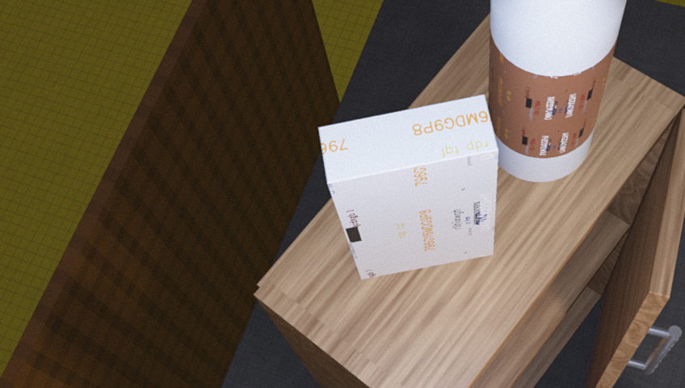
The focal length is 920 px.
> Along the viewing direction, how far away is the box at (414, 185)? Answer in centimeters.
53.0 cm.
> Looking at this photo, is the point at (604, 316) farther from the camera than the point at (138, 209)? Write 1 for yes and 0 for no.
0
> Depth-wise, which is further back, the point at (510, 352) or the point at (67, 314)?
The point at (67, 314).
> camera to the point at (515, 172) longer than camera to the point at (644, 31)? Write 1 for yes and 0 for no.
0
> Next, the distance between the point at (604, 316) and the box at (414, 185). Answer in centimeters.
56.0 cm.
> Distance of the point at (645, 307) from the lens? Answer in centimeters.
66.1 cm.
